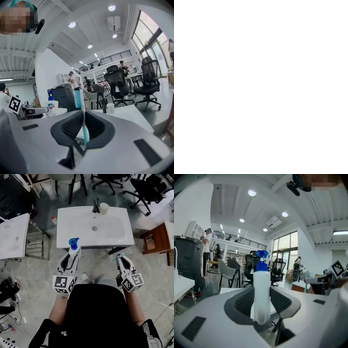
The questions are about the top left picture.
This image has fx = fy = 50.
Compared with the spot at [46, 77], is the spot at [72, 95] closer to the camera? Write 1 for yes and 0 for no.
Answer: 1
What's the distance to the spot at [113, 44] from the camera position? Give it in feet.
Answer: 14.7 feet
How far does the camera sit from the spot at [119, 77]? Give it in feet.
Answer: 3.6 feet
